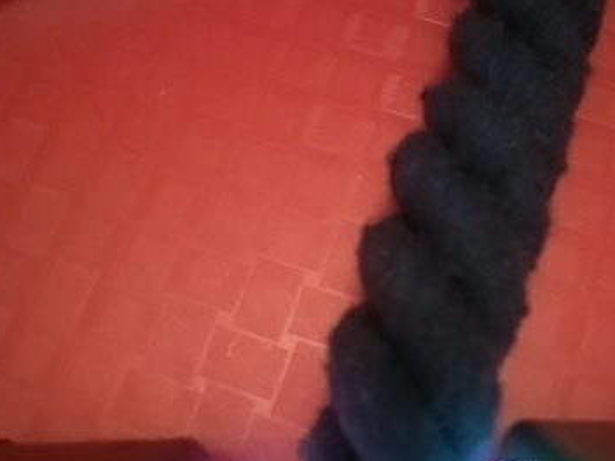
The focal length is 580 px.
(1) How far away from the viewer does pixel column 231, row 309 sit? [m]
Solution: Approx. 0.090 m
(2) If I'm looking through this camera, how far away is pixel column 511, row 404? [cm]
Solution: Approx. 8.1 cm
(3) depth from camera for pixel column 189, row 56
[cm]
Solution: Approx. 10.4 cm
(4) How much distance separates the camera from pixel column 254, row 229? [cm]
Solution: Approx. 9.3 cm
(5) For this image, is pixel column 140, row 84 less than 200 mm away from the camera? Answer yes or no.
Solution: Yes
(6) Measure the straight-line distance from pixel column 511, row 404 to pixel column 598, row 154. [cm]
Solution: Approx. 4.3 cm
